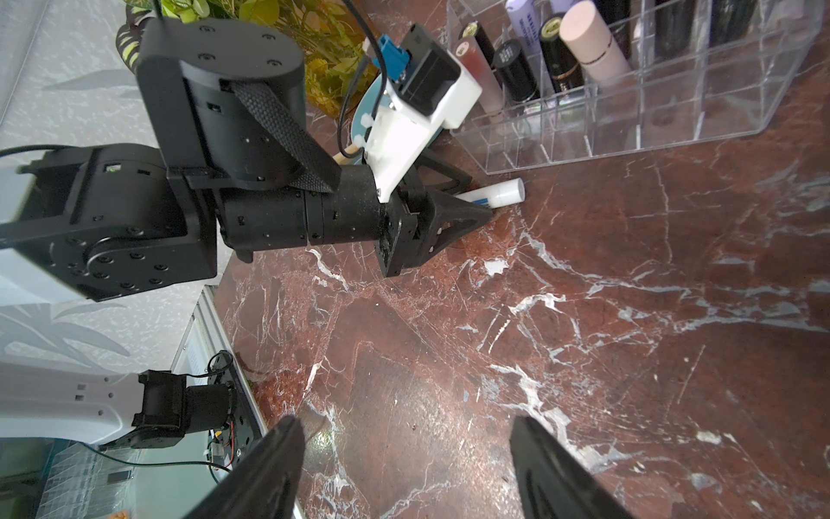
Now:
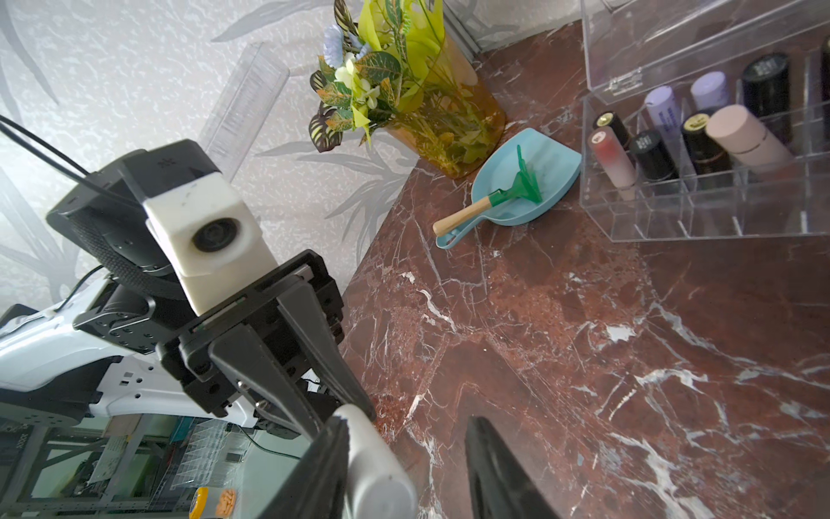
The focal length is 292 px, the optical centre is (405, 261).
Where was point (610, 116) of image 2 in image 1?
[474, 25]
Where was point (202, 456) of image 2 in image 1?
[72, 488]
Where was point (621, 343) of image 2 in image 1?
[497, 276]
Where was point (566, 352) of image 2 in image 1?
[450, 294]
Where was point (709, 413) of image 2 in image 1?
[567, 330]
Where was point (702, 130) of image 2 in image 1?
[556, 35]
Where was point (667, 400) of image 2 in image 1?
[534, 324]
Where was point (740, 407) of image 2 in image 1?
[590, 319]
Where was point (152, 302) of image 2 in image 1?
out of view
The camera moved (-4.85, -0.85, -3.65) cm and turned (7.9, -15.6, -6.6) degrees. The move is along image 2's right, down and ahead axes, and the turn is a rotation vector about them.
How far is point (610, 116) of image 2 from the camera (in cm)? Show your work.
Match in image 1: (474, 25)
Lens distortion: small, but non-square pixels can throw off triangulation
Depth ≈ 25.6 cm
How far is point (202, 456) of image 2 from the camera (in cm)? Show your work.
Match in image 1: (72, 488)
Lens distortion: small, but non-square pixels can throw off triangulation
Depth ≈ 84.2 cm
